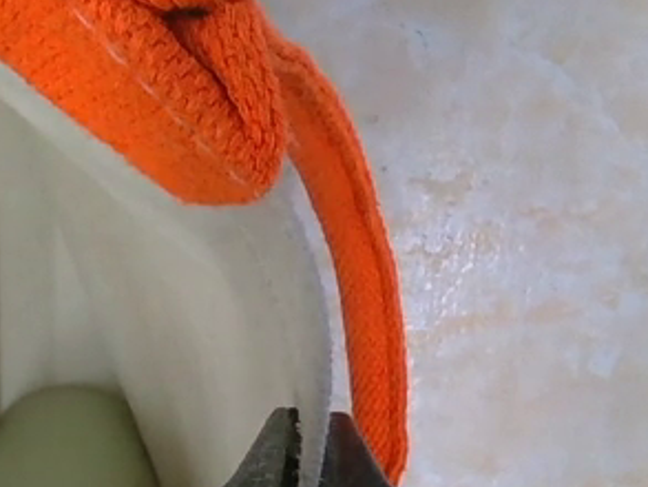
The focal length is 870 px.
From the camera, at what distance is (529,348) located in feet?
1.165

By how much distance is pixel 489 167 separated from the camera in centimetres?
33.8

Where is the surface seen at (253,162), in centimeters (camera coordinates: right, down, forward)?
(-0.8, -0.9, 10.3)

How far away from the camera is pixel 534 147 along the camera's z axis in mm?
338

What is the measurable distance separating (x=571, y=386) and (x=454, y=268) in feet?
0.242

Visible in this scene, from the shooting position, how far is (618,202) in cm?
34.5

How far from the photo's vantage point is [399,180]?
0.336 m

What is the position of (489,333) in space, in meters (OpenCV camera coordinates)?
(0.068, 0.037, 0.352)

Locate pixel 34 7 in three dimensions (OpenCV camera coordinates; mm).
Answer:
(-32, -26, 96)

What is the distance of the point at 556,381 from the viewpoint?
35.9cm

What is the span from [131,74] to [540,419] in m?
0.302

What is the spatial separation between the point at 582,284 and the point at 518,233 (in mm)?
35

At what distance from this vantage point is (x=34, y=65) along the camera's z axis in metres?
0.102

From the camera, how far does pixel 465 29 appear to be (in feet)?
1.073

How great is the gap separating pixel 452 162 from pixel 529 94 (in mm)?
39

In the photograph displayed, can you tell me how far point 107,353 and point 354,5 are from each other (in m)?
0.160

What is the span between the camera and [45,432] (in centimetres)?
30.3

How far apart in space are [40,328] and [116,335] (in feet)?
0.106
